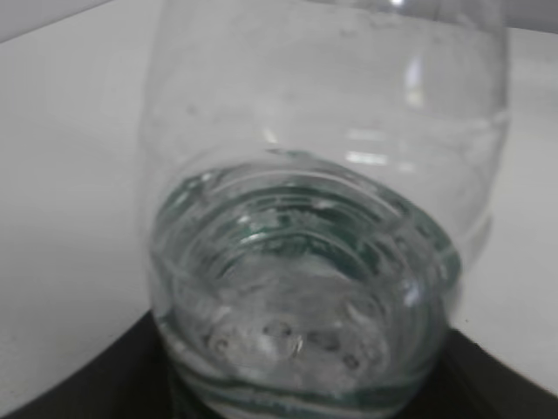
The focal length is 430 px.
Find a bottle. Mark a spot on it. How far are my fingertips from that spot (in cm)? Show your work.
Where the fingertips would meet: pixel (288, 322), depth ≈ 12.0 cm
Bottle: pixel (323, 175), depth ≈ 27.1 cm
Ahead = object depth - fingertip depth = 27.1 - 12.0 = 15.1 cm
Right of the fingertips ≈ 2.5 cm
Down from the fingertips ≈ -4.8 cm
Total distance = √(ahead² + right² + down²) = √(15.1² + 2.5² + (-4.8)²) = 16.0 cm
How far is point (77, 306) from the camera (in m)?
0.187
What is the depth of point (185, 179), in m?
0.264
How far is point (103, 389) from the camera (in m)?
0.074
